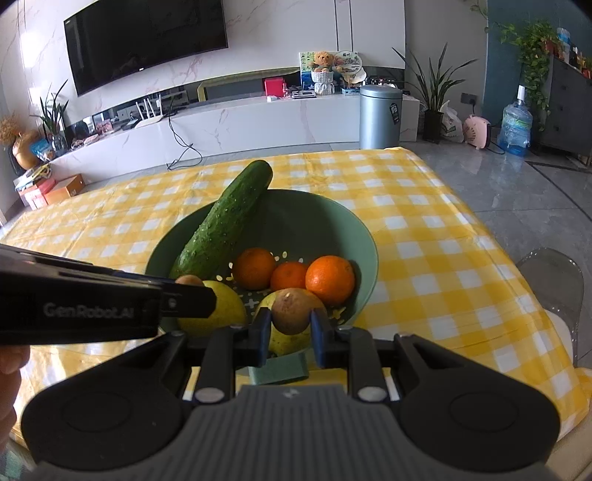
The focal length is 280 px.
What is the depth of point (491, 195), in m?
1.160
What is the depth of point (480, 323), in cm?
23.2
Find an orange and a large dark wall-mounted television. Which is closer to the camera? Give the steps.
Orange: at (329, 276), depth ≈ 23.4 cm
Large dark wall-mounted television: at (120, 52), depth ≈ 124.8 cm
Depths: 23.4 < 124.8
Answer: orange
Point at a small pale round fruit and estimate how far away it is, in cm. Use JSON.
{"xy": [292, 306], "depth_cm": 14.1}
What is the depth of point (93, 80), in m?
1.328
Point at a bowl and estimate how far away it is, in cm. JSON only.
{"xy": [295, 224], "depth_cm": 30.4}
